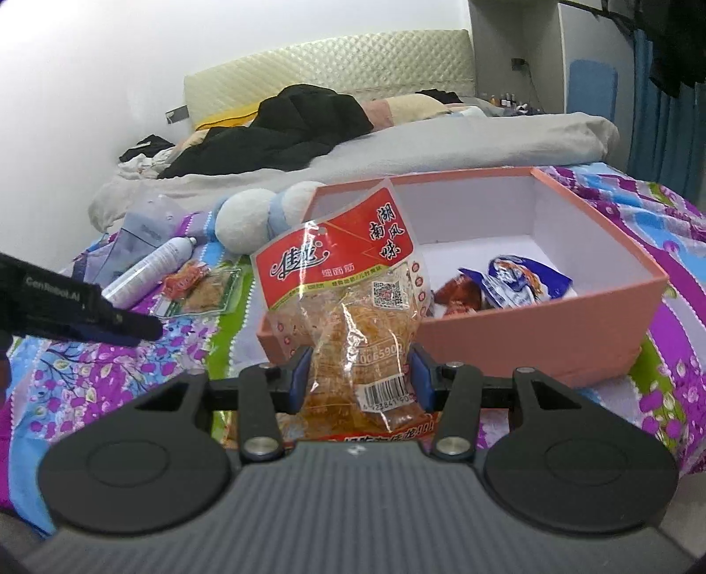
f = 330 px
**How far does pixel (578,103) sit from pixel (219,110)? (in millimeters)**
2081mm

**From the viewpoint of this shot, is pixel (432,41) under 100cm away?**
No

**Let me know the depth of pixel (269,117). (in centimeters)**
90.9cm

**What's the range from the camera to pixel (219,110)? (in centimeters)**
166.7cm

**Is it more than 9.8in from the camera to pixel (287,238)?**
No

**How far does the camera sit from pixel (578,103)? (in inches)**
52.2in

